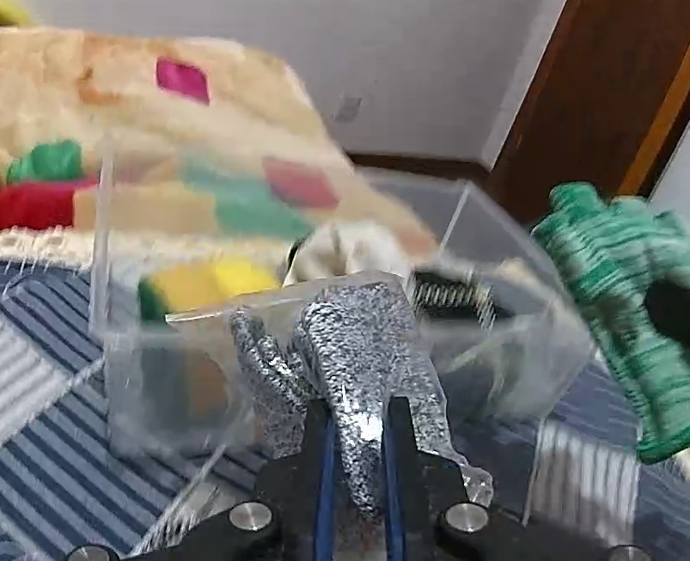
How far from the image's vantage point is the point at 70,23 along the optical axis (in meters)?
1.186

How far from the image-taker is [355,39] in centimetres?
170.3

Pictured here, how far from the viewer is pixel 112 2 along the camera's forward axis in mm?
1213

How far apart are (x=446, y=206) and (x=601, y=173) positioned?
1.865 metres

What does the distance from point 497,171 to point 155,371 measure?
2.417 metres

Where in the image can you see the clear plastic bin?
(164, 389)

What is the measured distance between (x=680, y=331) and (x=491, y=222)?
0.205 m

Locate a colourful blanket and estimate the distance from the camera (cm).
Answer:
[60,131], 54.0 cm

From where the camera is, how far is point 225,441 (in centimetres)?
21.8

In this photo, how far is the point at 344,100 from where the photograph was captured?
73.14 inches

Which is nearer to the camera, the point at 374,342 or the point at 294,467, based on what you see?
the point at 294,467

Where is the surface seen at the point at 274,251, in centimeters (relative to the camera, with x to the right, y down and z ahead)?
(-5.0, -2.1, 37.1)

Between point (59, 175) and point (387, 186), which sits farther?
point (59, 175)

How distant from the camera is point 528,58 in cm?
214.3

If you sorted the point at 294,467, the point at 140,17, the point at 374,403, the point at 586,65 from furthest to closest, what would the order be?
1. the point at 586,65
2. the point at 140,17
3. the point at 374,403
4. the point at 294,467

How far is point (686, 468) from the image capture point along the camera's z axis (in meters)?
0.301

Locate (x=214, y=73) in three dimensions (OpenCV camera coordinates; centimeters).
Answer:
(-20.3, -31.9, 75.6)

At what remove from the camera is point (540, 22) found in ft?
6.687

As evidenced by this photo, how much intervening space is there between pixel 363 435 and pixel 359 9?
5.840 feet
